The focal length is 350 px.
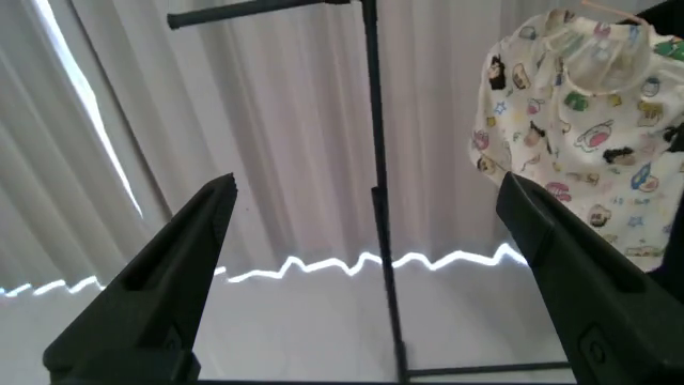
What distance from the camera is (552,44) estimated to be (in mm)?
622

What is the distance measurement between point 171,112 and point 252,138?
27.7 centimetres

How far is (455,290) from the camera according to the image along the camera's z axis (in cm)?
138.6

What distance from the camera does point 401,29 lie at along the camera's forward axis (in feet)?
3.284

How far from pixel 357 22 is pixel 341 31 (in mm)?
52

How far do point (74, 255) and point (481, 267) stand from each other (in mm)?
1790

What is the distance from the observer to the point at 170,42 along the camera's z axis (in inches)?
41.13

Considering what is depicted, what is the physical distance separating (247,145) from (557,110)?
0.939 m

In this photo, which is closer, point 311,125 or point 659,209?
point 659,209

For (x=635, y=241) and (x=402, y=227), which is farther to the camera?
(x=402, y=227)

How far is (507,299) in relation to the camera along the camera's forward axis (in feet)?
4.322

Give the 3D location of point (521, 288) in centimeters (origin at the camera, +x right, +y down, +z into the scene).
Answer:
(70.9, 36.4, 134.8)

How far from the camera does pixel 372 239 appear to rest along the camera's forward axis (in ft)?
4.815

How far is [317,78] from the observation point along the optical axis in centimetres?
109.3

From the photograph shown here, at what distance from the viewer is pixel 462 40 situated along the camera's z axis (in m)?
1.002

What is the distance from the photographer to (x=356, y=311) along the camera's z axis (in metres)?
1.388

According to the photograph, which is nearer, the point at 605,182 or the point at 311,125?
the point at 605,182

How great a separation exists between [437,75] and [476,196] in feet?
1.648

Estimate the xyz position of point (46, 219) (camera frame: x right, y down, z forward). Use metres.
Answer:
(-1.212, 0.106, 1.443)

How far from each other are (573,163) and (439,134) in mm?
543

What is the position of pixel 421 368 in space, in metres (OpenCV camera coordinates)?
(0.279, 0.583, 1.166)
